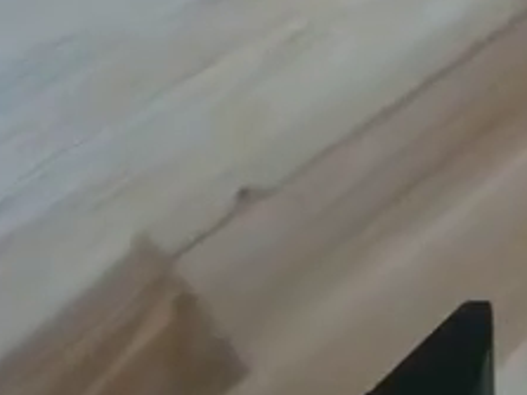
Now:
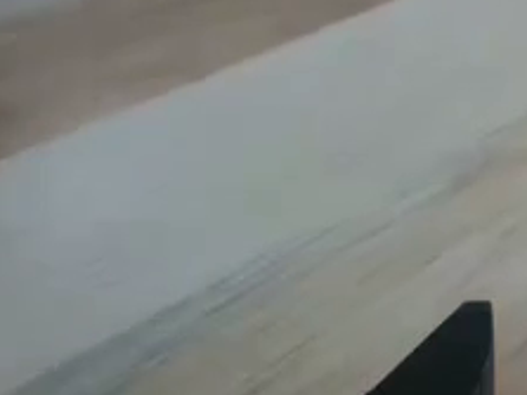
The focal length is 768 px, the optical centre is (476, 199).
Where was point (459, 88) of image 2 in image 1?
out of view
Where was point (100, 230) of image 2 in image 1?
out of view
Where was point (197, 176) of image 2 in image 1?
out of view
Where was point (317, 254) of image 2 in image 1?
[53, 65]
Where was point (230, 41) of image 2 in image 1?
out of view
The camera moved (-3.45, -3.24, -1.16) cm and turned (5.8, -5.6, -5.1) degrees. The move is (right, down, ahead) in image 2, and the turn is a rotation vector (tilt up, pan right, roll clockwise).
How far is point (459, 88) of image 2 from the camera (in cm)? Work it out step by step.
In image 1: out of view, so can't triangulate
Estimated depth ~ 21.2 cm
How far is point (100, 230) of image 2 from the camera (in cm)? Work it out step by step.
In image 1: out of view, so can't triangulate
Estimated depth ~ 16.6 cm
